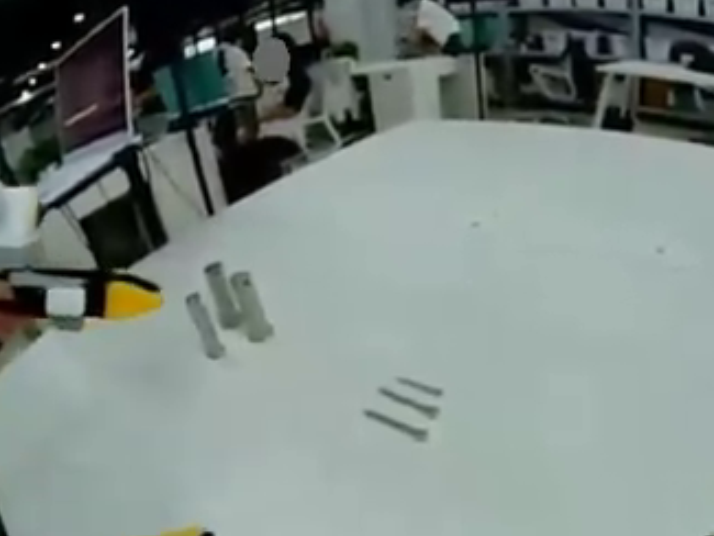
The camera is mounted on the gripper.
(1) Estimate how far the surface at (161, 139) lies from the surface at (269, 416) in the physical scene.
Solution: About 211.7 centimeters
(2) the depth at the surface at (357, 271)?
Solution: About 51.0 centimeters
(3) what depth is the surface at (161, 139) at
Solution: About 209.5 centimeters
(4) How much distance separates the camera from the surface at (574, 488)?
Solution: About 22.4 centimeters
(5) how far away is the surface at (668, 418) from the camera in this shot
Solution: About 24.6 centimeters
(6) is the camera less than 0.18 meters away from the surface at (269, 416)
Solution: No
